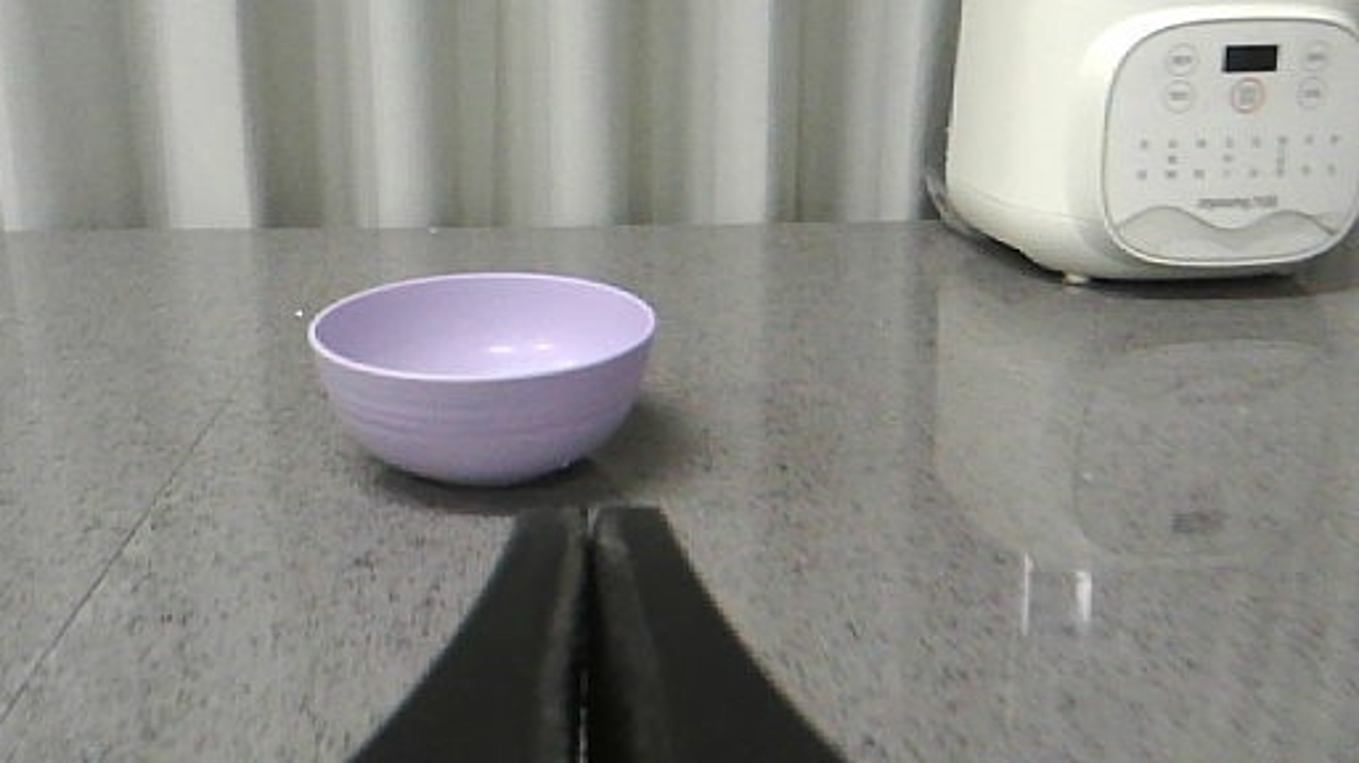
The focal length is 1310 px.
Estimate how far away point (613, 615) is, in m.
0.095
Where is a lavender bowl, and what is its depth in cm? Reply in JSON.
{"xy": [451, 337], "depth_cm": 55.6}
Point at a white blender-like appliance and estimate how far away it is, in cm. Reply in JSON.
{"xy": [1164, 107], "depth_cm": 68.5}
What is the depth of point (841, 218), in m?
0.953
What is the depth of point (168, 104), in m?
0.907
